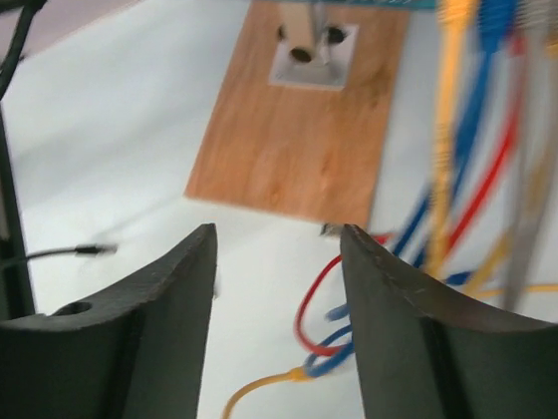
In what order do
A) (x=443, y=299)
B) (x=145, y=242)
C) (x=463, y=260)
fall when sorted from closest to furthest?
1. (x=443, y=299)
2. (x=463, y=260)
3. (x=145, y=242)

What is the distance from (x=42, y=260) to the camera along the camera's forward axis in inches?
19.62

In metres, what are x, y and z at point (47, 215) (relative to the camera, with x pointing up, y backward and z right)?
(-0.009, -0.523, -0.314)

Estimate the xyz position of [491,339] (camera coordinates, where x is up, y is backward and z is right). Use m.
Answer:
(-0.017, -0.049, 0.027)

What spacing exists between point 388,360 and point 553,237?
0.39 metres

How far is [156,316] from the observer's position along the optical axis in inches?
3.11

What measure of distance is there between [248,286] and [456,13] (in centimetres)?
33.2

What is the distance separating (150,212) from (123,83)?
0.23 metres

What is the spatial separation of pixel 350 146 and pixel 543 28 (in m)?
0.31

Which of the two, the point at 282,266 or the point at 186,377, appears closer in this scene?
the point at 186,377

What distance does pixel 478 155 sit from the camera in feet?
1.42

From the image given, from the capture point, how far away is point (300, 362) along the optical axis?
386mm

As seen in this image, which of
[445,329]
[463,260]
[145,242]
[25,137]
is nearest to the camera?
[445,329]

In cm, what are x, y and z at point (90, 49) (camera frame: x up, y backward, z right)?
(25.9, -63.4, -30.7)

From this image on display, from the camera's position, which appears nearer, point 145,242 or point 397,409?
point 397,409

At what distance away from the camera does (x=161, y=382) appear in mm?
83

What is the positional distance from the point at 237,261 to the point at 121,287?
1.169 feet

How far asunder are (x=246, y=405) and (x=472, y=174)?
341mm

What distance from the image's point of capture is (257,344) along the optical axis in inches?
15.80

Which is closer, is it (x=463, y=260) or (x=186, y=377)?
(x=186, y=377)

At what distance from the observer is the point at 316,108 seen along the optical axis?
0.49m

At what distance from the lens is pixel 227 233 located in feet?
1.50

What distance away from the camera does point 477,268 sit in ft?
1.28
